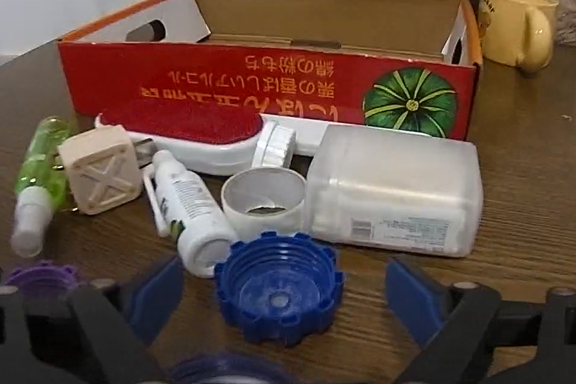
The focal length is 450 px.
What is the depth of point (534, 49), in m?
0.390
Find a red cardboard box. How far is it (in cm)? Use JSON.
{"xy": [397, 59], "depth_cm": 25.7}
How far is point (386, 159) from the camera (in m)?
0.221
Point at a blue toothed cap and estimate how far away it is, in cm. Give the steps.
Pixel: (279, 286)
Endpoints: (216, 285), (342, 292)
Size in the image = sqrt((342 - 216)^2 + (292 - 285)^2) = 126 px
True size ≈ 5.1 cm
Depth = focal length * true size / size in the image = 450 * 5.1 / 126 = 18.2 cm
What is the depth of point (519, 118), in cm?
34.0
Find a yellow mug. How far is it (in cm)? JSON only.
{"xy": [517, 19], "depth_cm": 41.6}
